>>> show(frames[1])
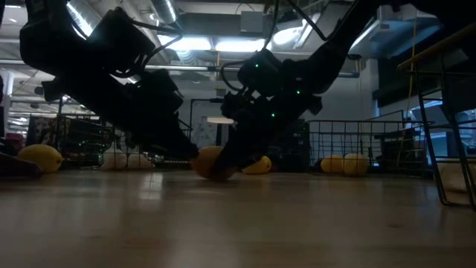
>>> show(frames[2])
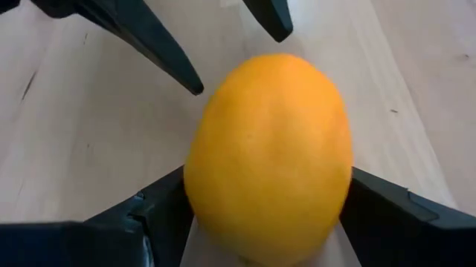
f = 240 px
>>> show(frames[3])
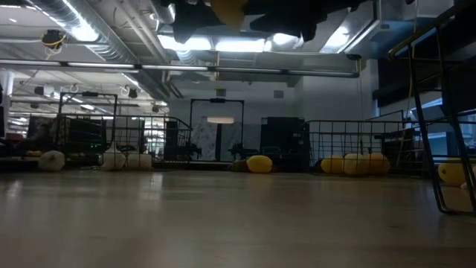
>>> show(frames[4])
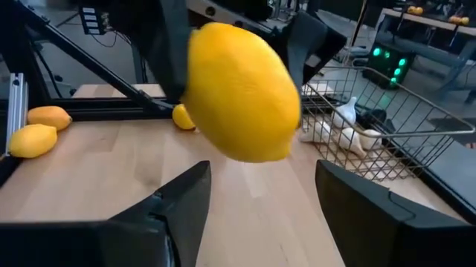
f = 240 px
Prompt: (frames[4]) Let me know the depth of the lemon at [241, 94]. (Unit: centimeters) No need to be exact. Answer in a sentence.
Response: The depth of the lemon at [241, 94] is 9 cm.

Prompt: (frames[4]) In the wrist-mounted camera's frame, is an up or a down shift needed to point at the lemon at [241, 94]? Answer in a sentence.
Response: In the camera picture, the jaws need to travel toward the lemon at [241, 94] by going up.

